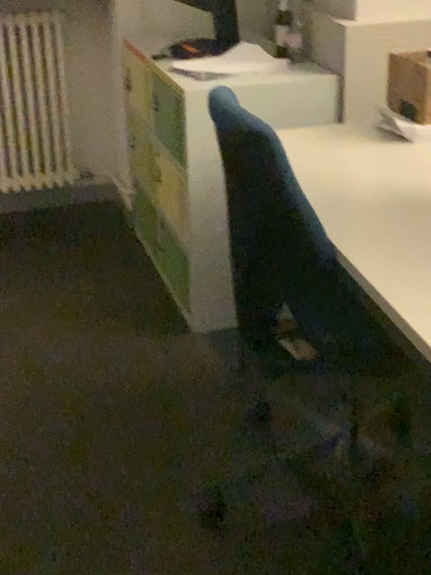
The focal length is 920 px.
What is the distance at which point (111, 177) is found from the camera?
4.10m

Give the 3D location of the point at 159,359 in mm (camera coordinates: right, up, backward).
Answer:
(-172, -216, -2865)

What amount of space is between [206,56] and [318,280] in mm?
1430

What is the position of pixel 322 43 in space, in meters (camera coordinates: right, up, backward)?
(0.35, 0.80, -2.94)

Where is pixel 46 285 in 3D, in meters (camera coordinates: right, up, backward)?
(-0.61, 0.01, -3.37)

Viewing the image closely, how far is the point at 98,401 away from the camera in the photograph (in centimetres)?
265

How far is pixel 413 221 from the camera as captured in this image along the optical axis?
73.7 inches

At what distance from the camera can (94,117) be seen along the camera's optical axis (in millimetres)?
3974

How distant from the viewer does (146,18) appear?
3.59m

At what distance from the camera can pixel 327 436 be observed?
235cm

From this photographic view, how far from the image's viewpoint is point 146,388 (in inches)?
106

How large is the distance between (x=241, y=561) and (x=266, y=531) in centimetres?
11

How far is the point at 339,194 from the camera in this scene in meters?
2.01

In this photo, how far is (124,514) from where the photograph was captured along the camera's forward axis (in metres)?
2.22
